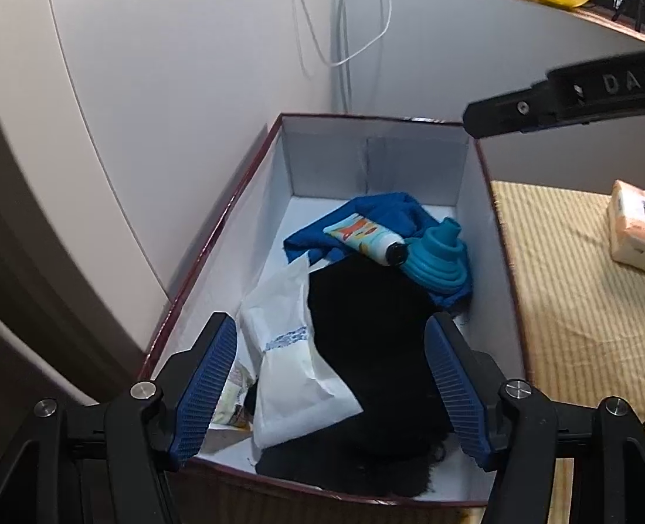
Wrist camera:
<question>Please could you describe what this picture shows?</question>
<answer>A gripper with blue ridged pads is poised over an open, white-lined container with assorted items inside, set beside a pale wall and a striped yellow cloth.</answer>
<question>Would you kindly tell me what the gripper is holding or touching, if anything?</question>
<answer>The gripper's jaws are open and do not appear to be holding anything.</answer>
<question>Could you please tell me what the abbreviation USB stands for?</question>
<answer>Universal Serial Bus</answer>
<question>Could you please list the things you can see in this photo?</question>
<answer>There is an open box containing a white pouch, black fabric, blue cloth, a tube and a ridged teal item, along with a striped yellow cloth, a small package, a white cable and black gripper parts.</answer>
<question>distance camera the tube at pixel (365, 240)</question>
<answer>0.275m, roughly.</answer>
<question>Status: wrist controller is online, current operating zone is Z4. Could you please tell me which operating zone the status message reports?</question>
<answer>Z4</answer>
